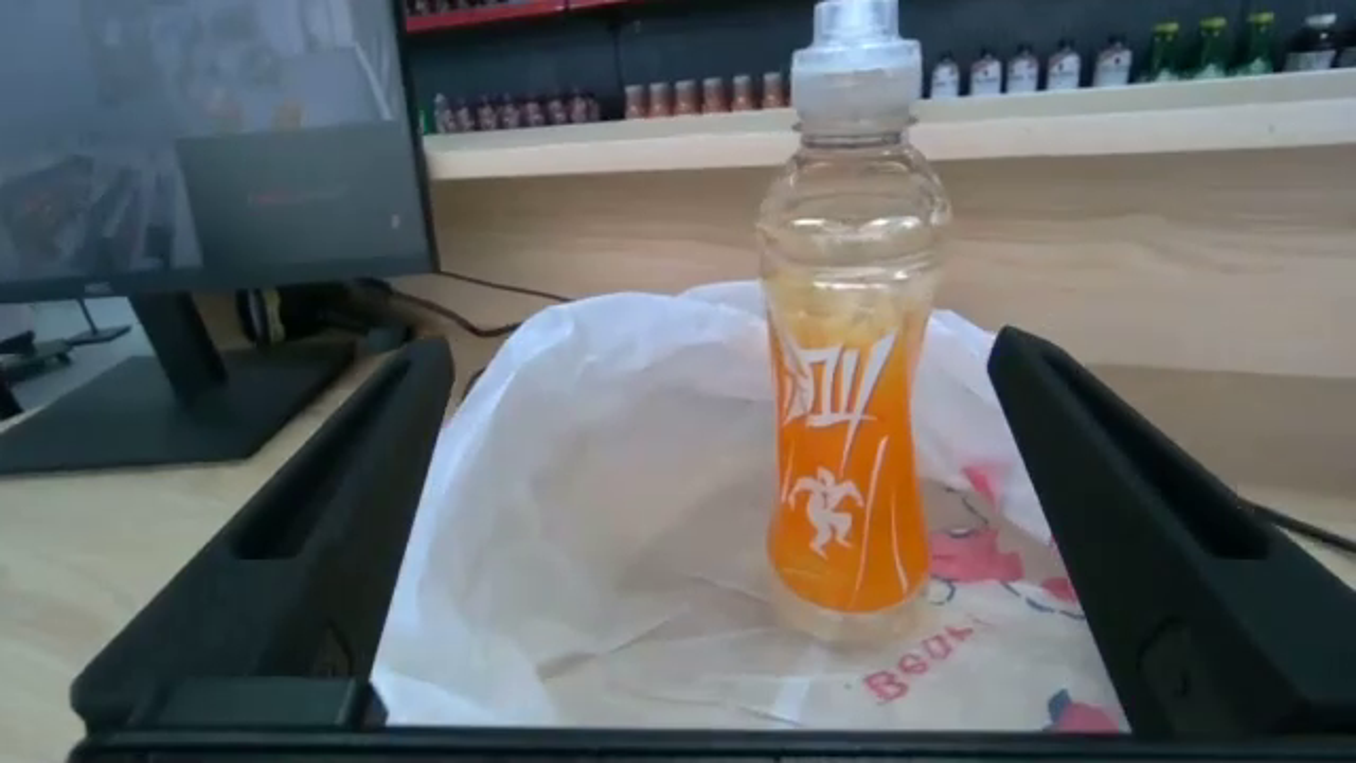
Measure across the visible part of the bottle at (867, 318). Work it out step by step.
Physical size ≈ 5.1 cm
Edge pixels: (768, 318), (926, 318)
Apparent size = 926 − 768 = 158 px
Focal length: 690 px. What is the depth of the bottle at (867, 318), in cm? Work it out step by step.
Depth = focal length × physical size ÷ apparent size = 690 × 5.1 ÷ 158 = 22.3 cm
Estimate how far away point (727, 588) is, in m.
0.319
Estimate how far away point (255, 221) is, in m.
0.470
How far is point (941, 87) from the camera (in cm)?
161.9
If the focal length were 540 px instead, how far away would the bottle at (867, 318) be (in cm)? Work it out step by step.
Depth = focal length × physical size ÷ apparent size = 540 × 5.1 ÷ 158 = 17.4 cm
